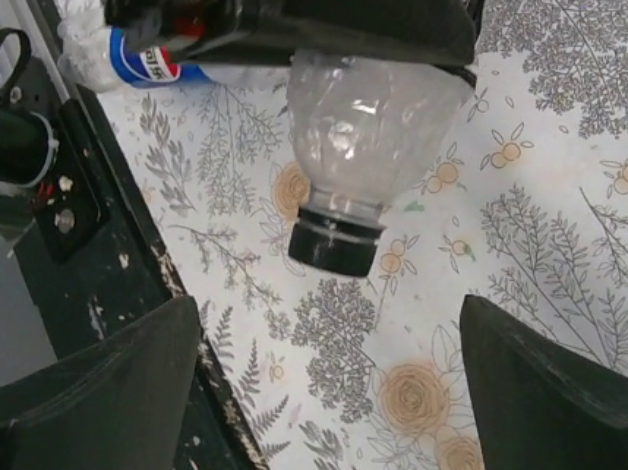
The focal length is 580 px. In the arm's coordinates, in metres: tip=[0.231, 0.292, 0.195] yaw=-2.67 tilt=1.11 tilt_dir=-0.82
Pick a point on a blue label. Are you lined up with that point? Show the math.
Blue label: pixel (150, 68)
Where the gripper would land, going straight down: (495, 320)
Offset right in the picture ~ -0.205 m
Offset up in the picture ~ 0.165 m
Picture right, in the arm's axes = (cos(yaw), sin(yaw)) = (cos(-2.67), sin(-2.67)) = (-0.891, -0.454)
Picture up, in the arm's axes = (-sin(yaw), cos(yaw)) = (0.454, -0.891)
Move = offset right * picture right + offset up * picture up = -0.205 * (-0.891, -0.454) + 0.165 * (0.454, -0.891) = (0.258, -0.054) m
New position = tip + move = (0.231, 0.292) + (0.258, -0.054) = (0.489, 0.238) m
Distance to move = sqrt(0.258**2 + (-0.054)**2) = 0.264 m
Lined up (within 0.02 m)? 0.264 >= 0.02, so no
